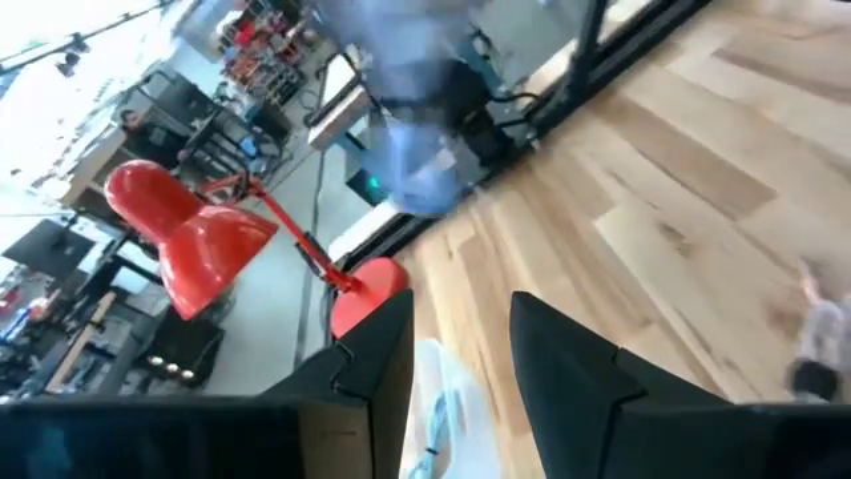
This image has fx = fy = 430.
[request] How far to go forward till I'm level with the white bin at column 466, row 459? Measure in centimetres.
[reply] The white bin at column 466, row 459 is 22.5 cm ahead.
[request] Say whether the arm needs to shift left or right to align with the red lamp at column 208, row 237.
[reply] Left!
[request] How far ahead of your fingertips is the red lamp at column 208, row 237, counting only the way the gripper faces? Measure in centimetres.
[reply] About 26.5 cm.
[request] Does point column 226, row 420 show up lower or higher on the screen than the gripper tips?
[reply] In the photo, point column 226, row 420 appears lower than the gripper tips.
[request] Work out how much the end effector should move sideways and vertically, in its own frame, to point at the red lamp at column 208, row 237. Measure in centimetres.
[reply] Shift 20.9 cm left and 7.0 cm down.
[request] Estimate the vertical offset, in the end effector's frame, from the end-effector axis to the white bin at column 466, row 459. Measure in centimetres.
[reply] You'd move 28.5 cm down.
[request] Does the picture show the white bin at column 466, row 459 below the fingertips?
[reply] Yes.
